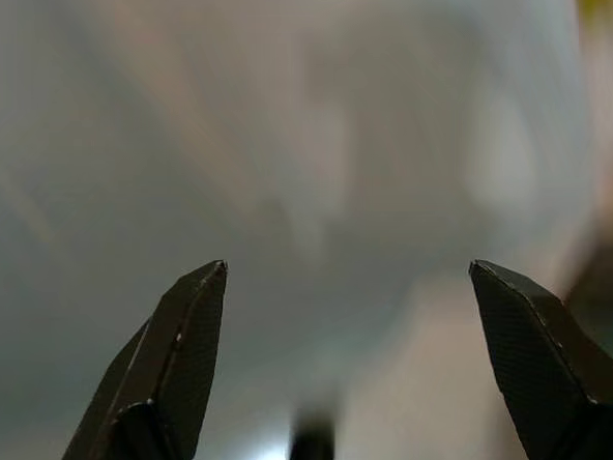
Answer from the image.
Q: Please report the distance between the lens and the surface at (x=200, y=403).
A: 85 mm
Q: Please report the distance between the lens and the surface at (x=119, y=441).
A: 64 mm
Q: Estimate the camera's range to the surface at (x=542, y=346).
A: 77 mm
